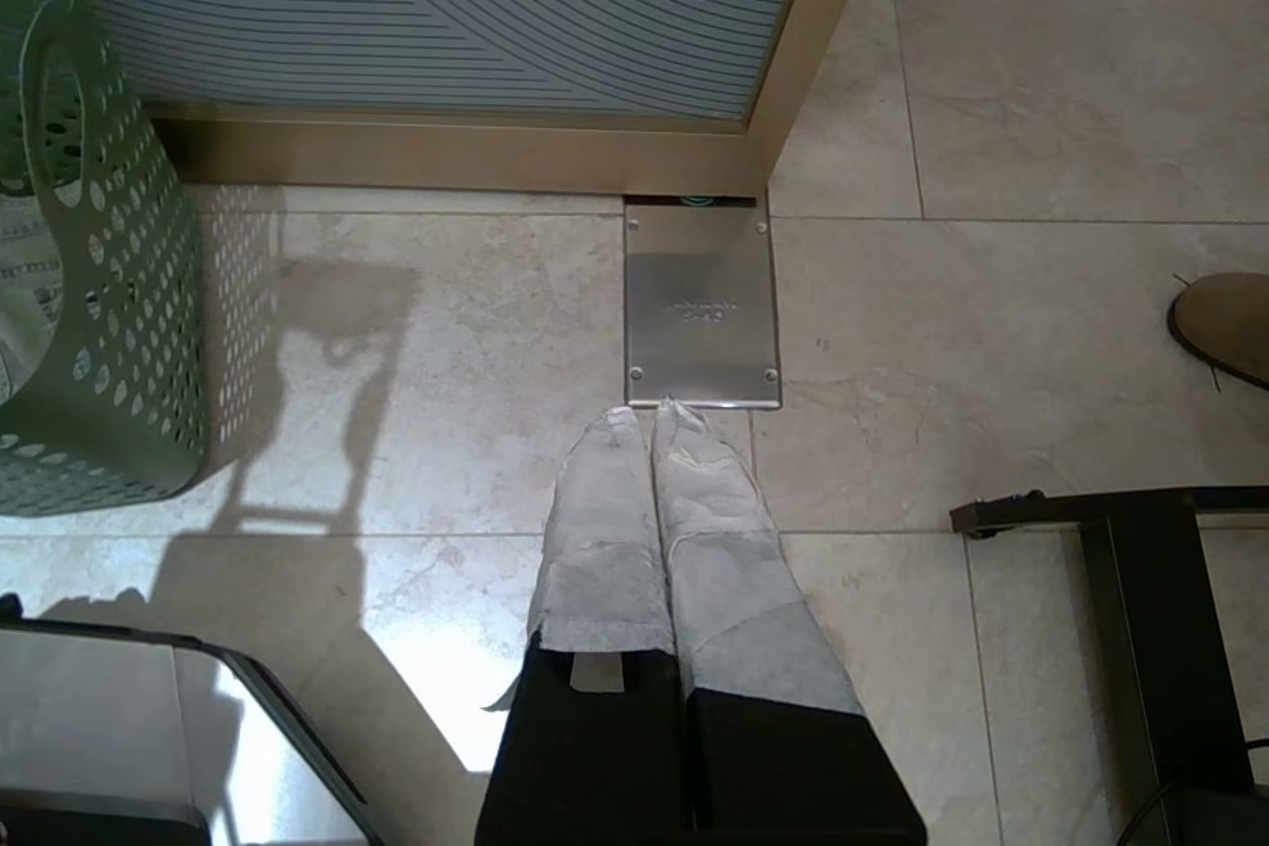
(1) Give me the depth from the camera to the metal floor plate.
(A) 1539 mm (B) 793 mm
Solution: B
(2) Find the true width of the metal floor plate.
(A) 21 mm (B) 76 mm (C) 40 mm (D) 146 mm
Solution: D
